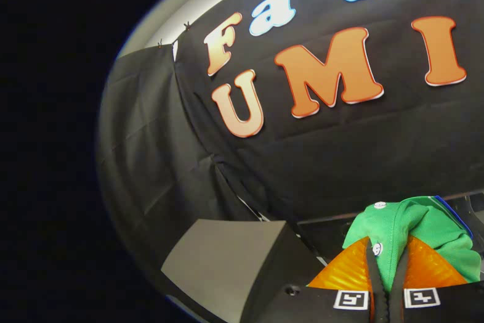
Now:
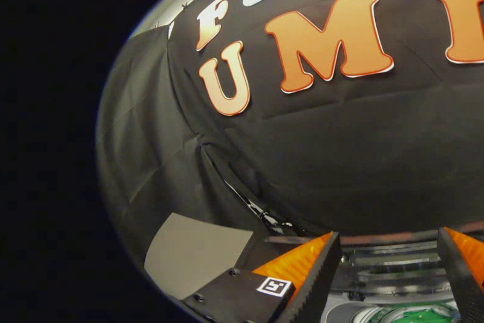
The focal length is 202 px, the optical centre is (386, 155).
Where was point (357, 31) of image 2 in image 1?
[352, 63]
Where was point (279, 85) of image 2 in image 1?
[290, 110]
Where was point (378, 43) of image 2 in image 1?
[370, 73]
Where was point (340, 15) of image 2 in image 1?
[338, 50]
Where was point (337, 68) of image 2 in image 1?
[338, 96]
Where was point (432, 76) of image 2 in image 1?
[416, 98]
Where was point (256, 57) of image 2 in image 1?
[268, 85]
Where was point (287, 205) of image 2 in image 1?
[294, 218]
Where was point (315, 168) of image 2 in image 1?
[322, 181]
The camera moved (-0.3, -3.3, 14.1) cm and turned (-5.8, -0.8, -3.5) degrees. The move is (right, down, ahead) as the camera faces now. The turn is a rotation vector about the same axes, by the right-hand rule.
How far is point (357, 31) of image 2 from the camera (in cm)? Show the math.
Same point in image 1: (352, 63)
Lens distortion: too large to triangulate
Estimated depth: about 50.6 cm
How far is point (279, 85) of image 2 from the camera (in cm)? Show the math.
Same point in image 1: (290, 110)
Lens distortion: too large to triangulate
Estimated depth: about 61.0 cm
